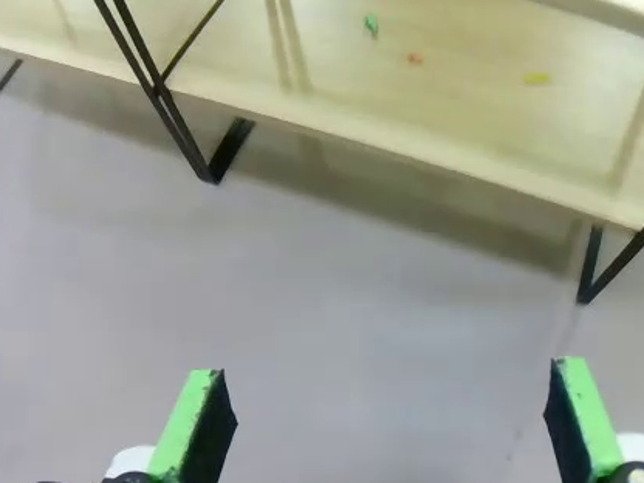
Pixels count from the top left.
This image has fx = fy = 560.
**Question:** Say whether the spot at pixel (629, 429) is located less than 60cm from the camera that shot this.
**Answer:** Yes

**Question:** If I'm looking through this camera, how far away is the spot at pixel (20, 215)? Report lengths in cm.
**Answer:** Around 61.4cm

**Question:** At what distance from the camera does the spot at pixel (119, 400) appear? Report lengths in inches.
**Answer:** Around 20.2in

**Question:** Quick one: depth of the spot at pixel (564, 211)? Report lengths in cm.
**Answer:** Around 36.3cm

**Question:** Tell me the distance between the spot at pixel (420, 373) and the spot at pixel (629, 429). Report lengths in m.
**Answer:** Around 0.203m

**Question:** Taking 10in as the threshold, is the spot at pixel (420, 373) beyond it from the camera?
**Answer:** Yes

